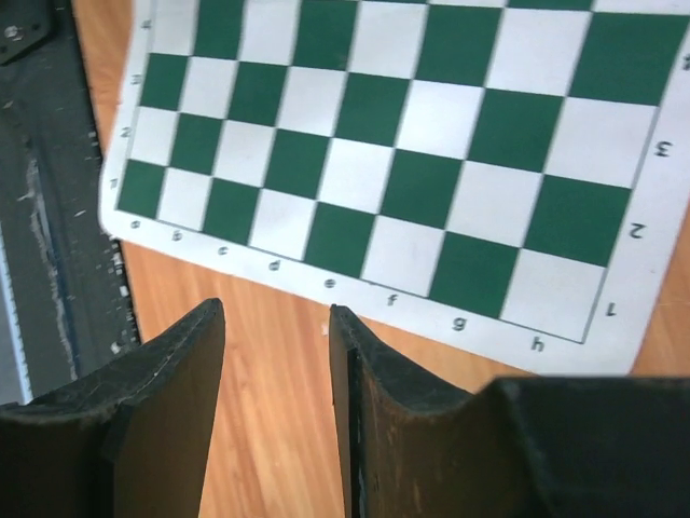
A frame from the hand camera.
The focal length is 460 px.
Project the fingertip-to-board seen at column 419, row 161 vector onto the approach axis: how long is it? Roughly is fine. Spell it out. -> Eleven centimetres
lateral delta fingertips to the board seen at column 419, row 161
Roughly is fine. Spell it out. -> Right: seven centimetres
